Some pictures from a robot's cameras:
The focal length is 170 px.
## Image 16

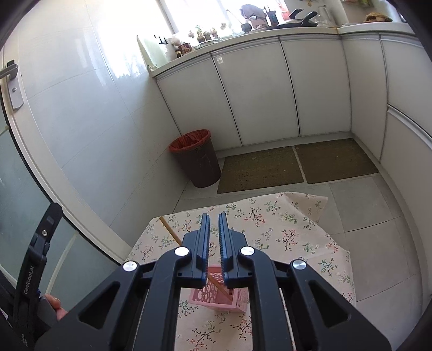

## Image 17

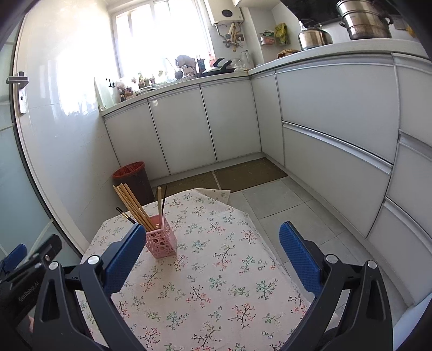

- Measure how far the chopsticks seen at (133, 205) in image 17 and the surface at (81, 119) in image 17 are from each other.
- around 828 mm
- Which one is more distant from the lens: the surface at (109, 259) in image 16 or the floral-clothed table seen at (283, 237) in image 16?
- the surface at (109, 259) in image 16
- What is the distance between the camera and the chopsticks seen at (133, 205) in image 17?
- around 421 mm
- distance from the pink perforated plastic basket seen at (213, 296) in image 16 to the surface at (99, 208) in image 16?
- around 517 mm
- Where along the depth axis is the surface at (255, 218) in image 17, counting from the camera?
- around 848 mm
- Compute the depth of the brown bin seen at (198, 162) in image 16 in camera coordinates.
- around 934 mm
